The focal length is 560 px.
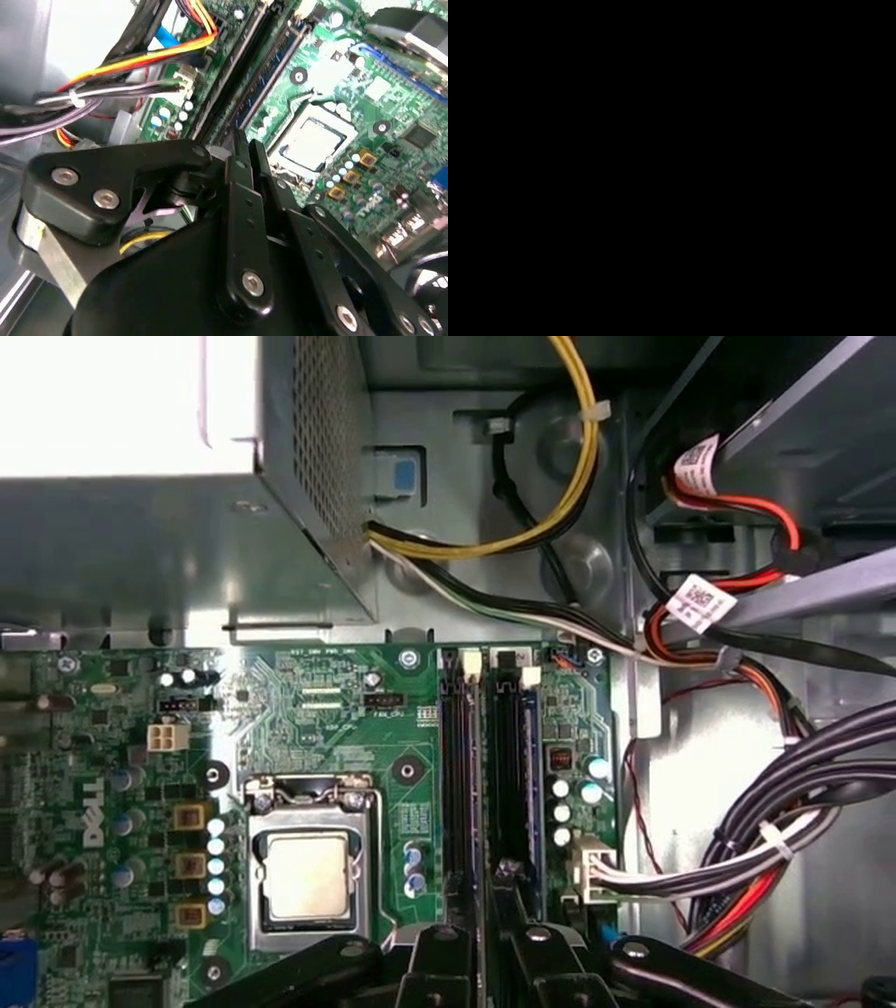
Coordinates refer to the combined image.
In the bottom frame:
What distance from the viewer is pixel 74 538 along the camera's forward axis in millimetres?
103

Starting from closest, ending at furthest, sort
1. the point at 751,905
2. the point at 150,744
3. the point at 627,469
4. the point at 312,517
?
the point at 312,517, the point at 751,905, the point at 150,744, the point at 627,469

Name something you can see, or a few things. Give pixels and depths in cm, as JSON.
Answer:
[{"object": "green motherboard", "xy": [322, 714], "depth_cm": 21.5}, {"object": "long black slot rails", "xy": [455, 758], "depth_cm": 21.1}, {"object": "CPU socket", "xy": [309, 875], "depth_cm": 20.7}, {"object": "grey power supply box", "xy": [140, 532], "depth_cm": 10.0}]

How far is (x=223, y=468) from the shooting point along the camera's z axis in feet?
0.25

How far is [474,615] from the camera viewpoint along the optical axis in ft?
0.74

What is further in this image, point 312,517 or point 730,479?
point 730,479

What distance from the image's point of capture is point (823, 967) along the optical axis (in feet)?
0.76

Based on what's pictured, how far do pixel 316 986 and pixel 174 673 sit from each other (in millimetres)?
154

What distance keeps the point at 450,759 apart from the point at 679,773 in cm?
10.0

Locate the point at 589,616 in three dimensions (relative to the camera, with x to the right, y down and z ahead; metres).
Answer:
(0.054, -0.024, 0.212)

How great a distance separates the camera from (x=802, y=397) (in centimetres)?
12.9

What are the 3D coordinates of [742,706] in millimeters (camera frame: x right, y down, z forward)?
(126, 11, 235)

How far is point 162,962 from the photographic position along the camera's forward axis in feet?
0.69

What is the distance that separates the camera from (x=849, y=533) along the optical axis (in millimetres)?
227

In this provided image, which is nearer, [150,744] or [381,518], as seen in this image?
[150,744]

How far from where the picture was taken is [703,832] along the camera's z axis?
23.2 cm

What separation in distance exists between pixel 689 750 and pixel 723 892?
78 mm

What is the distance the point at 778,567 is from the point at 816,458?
0.04 metres
